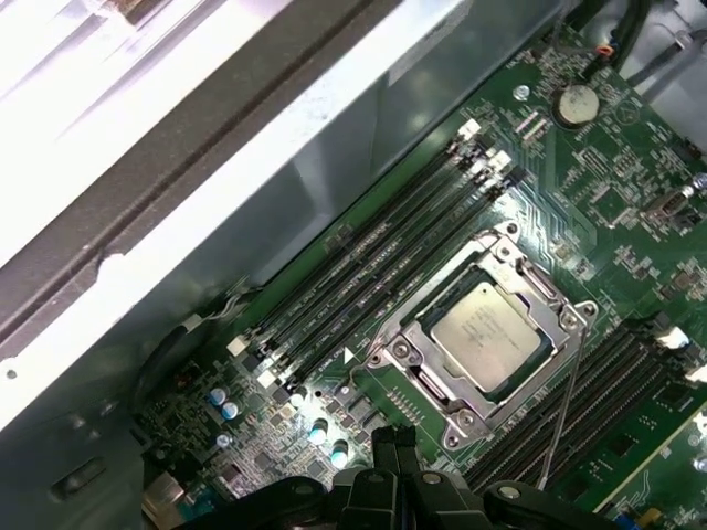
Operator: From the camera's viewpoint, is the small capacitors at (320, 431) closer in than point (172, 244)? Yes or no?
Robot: no
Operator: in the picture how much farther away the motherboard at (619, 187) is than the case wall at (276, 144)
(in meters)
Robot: 0.149
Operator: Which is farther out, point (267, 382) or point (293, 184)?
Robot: point (267, 382)
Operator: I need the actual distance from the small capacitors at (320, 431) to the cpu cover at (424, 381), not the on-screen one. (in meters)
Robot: 0.055
